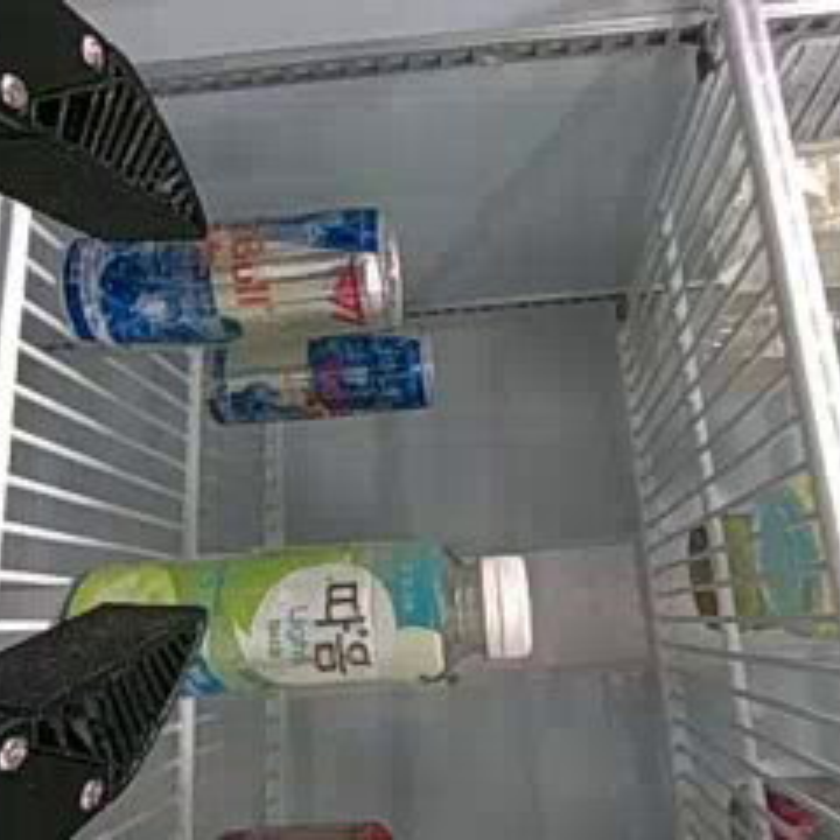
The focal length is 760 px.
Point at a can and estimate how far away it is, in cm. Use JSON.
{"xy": [334, 376], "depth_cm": 44.3}
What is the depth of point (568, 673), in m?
0.559
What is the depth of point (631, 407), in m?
0.580
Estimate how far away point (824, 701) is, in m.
0.546
